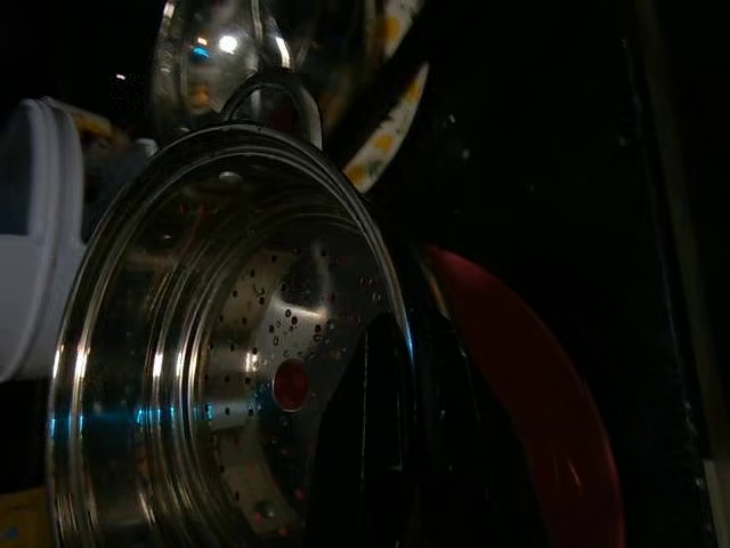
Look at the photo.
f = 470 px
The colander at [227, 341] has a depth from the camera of 21 cm.
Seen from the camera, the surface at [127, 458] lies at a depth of 19 cm.
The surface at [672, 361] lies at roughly 16 cm from the camera.
